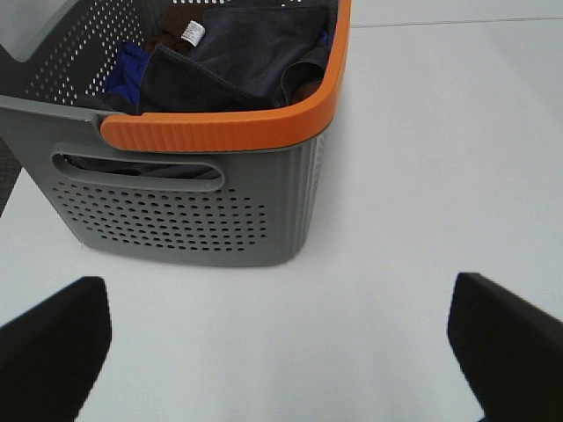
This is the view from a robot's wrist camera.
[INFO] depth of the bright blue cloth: 503 mm
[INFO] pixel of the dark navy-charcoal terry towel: (251,57)
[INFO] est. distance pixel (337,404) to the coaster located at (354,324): No coaster in this image
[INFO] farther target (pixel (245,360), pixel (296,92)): Pixel (296,92)
